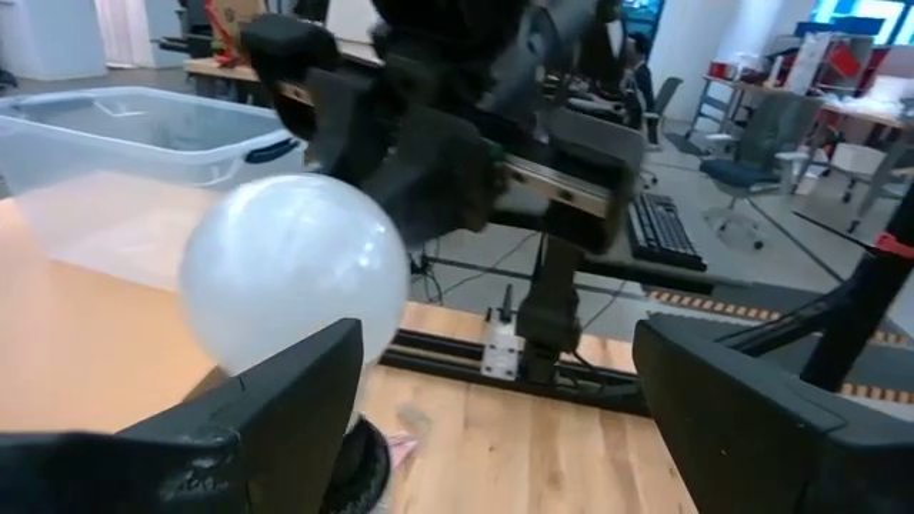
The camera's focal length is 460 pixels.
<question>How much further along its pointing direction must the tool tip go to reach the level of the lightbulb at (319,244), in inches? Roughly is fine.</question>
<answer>2 inches</answer>
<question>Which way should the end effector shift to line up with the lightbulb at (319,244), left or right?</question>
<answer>Left</answer>
